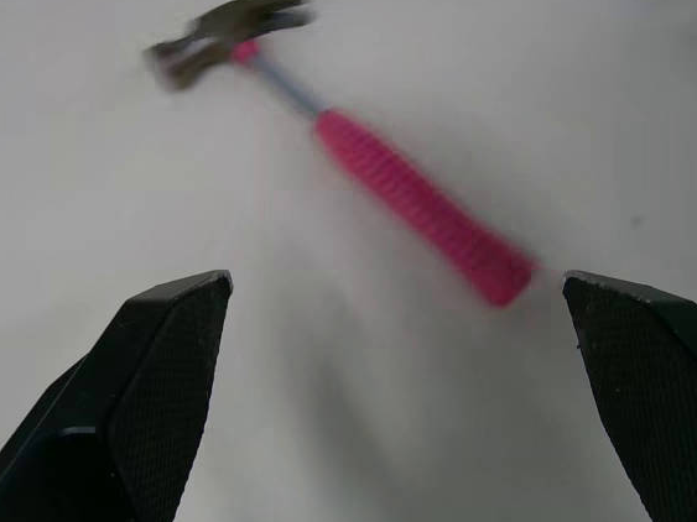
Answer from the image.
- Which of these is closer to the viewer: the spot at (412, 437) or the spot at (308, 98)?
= spot at (412, 437)
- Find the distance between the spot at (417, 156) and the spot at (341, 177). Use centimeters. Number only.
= 3.3
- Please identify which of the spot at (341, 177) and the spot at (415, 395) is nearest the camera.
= spot at (415, 395)
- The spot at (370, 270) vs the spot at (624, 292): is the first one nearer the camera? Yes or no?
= no
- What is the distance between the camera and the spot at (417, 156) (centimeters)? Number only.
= 19.5
